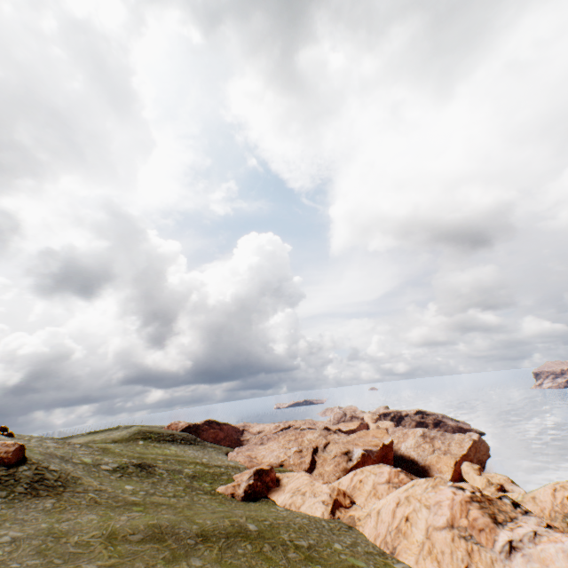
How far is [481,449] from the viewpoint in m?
69.9

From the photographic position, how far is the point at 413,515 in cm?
2466

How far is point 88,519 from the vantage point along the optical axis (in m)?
20.3

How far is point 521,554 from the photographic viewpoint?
19281 mm

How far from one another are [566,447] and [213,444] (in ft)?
315

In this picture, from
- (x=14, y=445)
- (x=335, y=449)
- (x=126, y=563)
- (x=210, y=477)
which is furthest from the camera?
(x=335, y=449)

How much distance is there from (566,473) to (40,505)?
9419 centimetres

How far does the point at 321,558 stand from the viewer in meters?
20.6

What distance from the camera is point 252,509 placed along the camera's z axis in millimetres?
30031

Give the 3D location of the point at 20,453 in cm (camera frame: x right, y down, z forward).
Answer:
(-2370, 1523, 2558)

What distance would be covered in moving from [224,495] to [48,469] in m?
19.4

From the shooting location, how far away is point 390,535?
2461 cm

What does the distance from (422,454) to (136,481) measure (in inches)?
2669

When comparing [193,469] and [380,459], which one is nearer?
[193,469]

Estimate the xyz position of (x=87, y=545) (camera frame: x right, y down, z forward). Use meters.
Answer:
(-11.76, 15.63, 16.98)

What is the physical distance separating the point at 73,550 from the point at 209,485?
81.9 feet

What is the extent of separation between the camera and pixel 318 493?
34.3m

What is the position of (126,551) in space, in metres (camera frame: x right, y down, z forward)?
(-9.53, 16.18, 17.17)

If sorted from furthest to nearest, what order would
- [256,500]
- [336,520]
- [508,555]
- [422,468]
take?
[422,468]
[256,500]
[336,520]
[508,555]

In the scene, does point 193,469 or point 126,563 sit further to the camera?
point 193,469

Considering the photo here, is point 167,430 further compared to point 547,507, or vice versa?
point 167,430

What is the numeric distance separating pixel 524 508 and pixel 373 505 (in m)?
13.3

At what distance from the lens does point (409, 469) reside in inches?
2672
